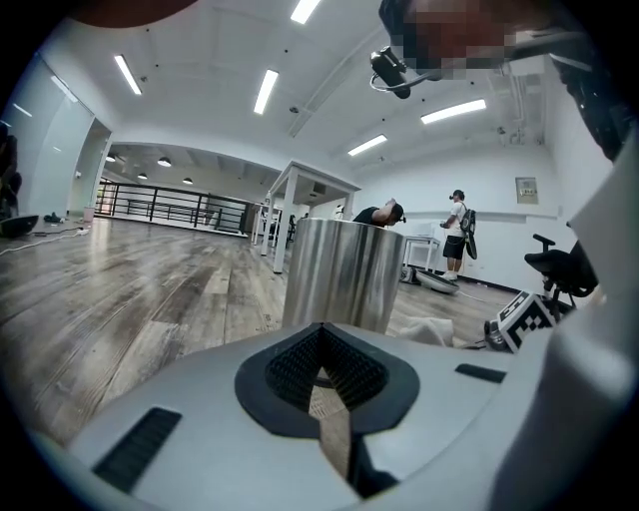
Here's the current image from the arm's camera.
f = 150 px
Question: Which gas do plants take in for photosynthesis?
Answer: Carbon dioxide

Question: distance from camera to the surface at [189, 249] in feet?
Answer: 4 ft

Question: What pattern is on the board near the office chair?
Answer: Black and white checks

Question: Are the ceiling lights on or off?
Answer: The ceiling lights are on.

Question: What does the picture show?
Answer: A wide-angle view past a pale gripper shows a shiny metal cylinder in a large white room with a wood-look floor and a few people.

